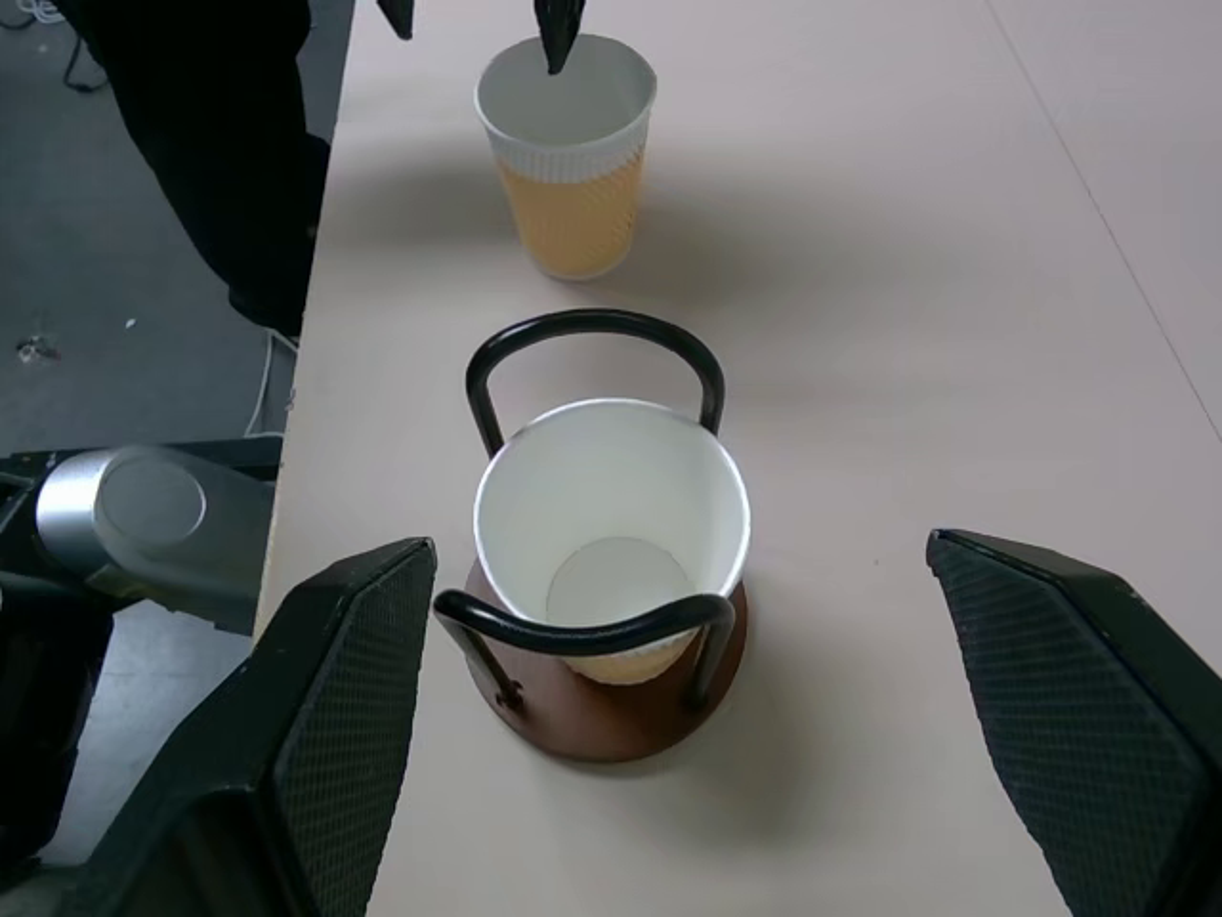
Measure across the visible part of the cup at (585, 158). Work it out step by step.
True span: about 6.2 cm
Edges: (490, 143), (641, 167)
Span in the image = sqrt((641 - 490)^2 + (167 - 143)^2) = 153 px
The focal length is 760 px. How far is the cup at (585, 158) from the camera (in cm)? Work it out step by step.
Distance from the camera = focal length * true span / span in the image = 760 * 6.2 / 153 = 30.8 cm
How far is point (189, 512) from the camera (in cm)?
41.5
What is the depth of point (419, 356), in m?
0.335
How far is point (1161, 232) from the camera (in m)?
0.353
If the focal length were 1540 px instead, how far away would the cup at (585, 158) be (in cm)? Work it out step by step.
Distance from the camera = focal length * true span / span in the image = 1540 * 6.2 / 153 = 62.4 cm
